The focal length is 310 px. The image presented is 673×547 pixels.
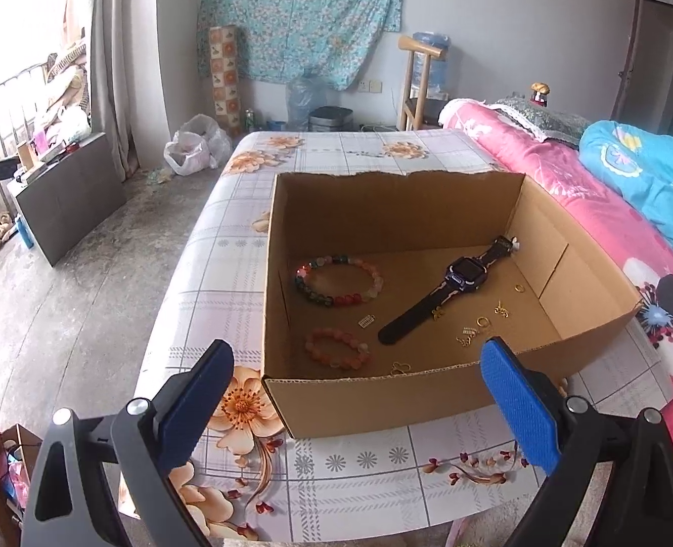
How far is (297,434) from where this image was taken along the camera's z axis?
0.212m

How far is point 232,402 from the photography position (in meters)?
0.239

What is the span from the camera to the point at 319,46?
164.1 cm

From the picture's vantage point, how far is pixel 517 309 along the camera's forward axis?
310mm

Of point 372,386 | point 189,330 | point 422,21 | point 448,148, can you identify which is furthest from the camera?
point 422,21

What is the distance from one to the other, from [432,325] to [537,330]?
0.412 ft

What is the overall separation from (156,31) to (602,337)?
1.930 metres

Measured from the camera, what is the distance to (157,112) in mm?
1366

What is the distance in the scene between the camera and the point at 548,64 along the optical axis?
1.569 m

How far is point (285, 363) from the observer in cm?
22.5

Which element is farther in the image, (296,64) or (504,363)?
(296,64)

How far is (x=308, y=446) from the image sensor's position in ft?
0.716

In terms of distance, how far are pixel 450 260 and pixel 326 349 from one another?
0.194 metres

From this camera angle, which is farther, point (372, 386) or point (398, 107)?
point (398, 107)

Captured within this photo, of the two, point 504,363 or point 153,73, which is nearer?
point 504,363

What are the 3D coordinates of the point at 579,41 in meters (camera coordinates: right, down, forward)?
(1.917, -1.841, 1.354)

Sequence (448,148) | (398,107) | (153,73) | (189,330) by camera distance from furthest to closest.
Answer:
1. (398,107)
2. (153,73)
3. (448,148)
4. (189,330)

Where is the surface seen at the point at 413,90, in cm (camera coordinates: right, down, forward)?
(48.6, -118.1, 171.1)

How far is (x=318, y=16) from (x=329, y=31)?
0.129 meters

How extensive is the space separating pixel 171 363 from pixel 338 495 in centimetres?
19.0

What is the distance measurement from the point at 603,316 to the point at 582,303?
0.109ft

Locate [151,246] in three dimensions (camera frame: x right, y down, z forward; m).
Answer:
(-0.752, -0.098, 1.099)

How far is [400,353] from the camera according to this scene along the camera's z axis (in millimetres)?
278
